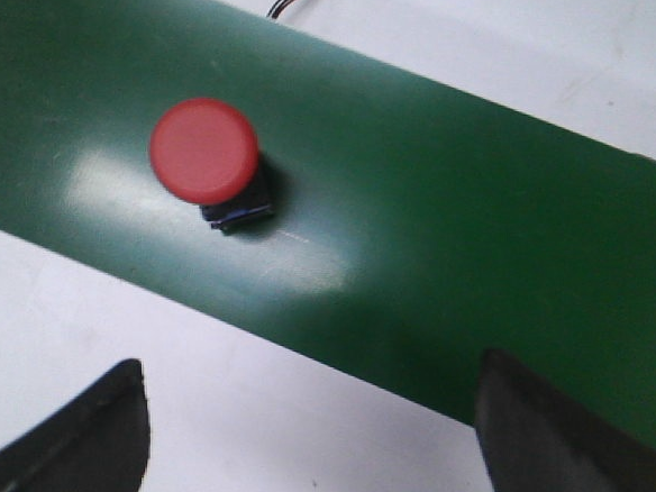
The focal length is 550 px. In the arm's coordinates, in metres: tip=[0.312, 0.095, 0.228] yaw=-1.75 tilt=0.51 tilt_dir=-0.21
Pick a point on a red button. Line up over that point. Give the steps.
Red button: pixel (203, 142)
Going straight down, the gripper lands at: (316, 361)
Error right in the image: about -0.034 m
Error up in the image: about 0.072 m
Image right, in the arm's axes = (cos(yaw), sin(yaw)) = (cos(-1.75), sin(-1.75)) = (-0.178, -0.984)
Image up, in the arm's axes = (-sin(yaw), cos(yaw)) = (0.984, -0.178)
Move = error right * image right + error up * image up = -0.034 * (-0.178, -0.984) + 0.072 * (0.984, -0.178) = (0.077, 0.021) m
New position = tip + move = (0.312, 0.095) + (0.077, 0.021) = (0.389, 0.116) m
Distance to move = sqrt(0.077^2 + 0.021^2) = 0.080 m
Lined up before the move (within 0.02 m)? 0.080 >= 0.02, so no
